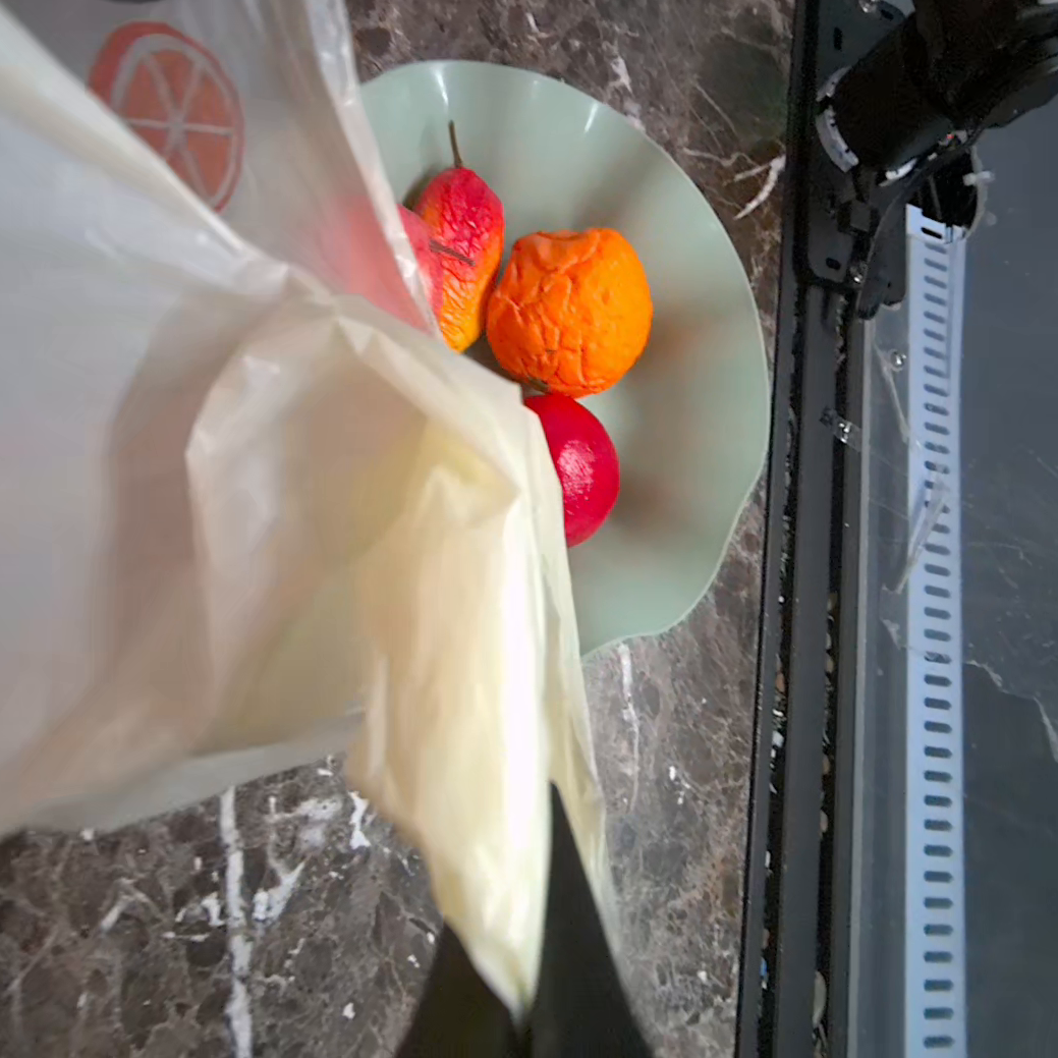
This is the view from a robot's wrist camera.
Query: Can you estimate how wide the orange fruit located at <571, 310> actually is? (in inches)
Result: 2.6 in
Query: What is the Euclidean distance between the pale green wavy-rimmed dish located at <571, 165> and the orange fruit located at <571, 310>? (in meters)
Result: 0.076 m
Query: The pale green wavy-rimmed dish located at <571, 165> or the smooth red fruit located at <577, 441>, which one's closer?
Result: the smooth red fruit
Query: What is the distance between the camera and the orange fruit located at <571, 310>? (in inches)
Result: 10.5 in
